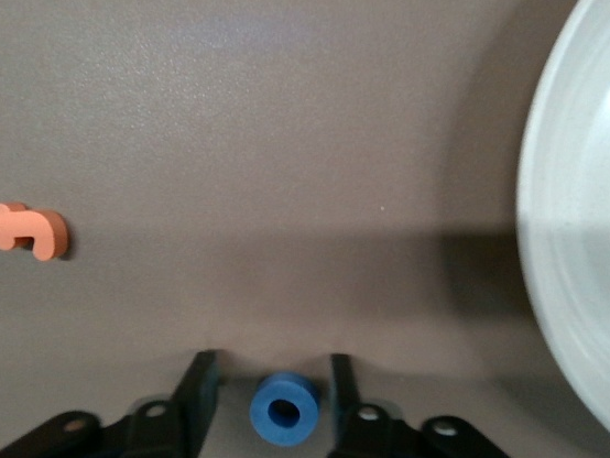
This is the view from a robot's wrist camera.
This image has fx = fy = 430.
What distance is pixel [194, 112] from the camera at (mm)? About 148 millimetres.
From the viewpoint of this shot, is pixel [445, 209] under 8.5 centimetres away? no
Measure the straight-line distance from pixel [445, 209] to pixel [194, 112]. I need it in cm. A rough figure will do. Estimated: 9 centimetres.
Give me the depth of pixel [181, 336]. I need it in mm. Roughly 159 millimetres.
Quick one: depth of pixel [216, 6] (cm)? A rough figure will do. That's 14 centimetres.
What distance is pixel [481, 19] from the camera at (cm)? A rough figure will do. Around 14 centimetres.
